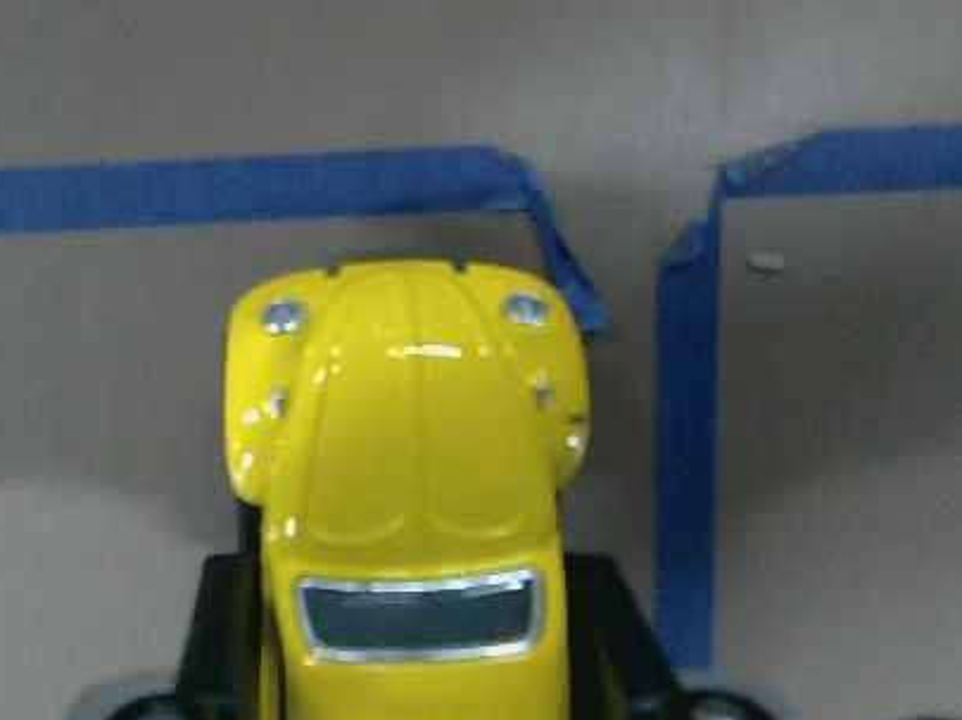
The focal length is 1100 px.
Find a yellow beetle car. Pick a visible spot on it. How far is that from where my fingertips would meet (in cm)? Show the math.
Where the fingertips would meet: pixel (418, 608), depth: about 16.0 cm
Yellow beetle car: pixel (404, 405), depth: about 13.4 cm
Ahead = object depth - fingertip depth = 13.4 - 16.0 = -2.6 cm
Right of the fingertips: about -0.4 cm
Down from the fingertips: about -3.5 cm
Straight-line distance = sqrt(ahead^2 + right^2 + down^2) = sqrt((-2.6)^2 + (-0.4)^2 + (-3.5)^2) = 4.4 cm
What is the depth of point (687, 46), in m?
0.167
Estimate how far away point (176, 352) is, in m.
0.175
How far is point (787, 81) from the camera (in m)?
0.168
